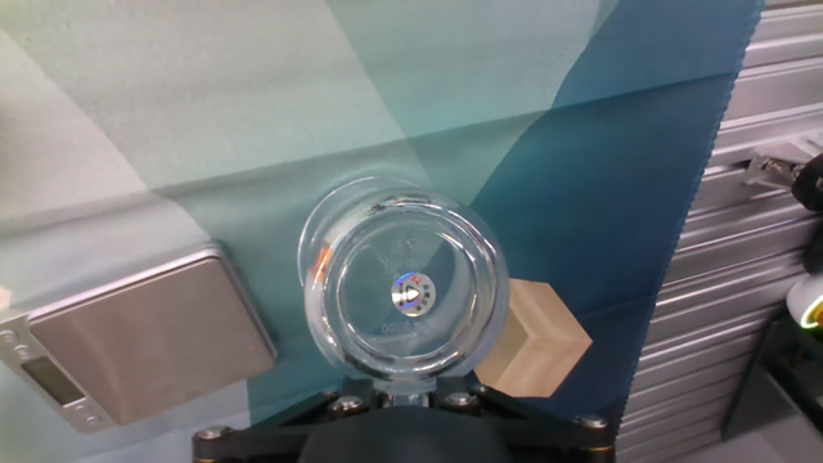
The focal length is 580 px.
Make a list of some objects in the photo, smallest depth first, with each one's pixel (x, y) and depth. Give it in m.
silver digital scale: [180, 328], 0.332 m
wooden hexagonal block: [540, 342], 0.383 m

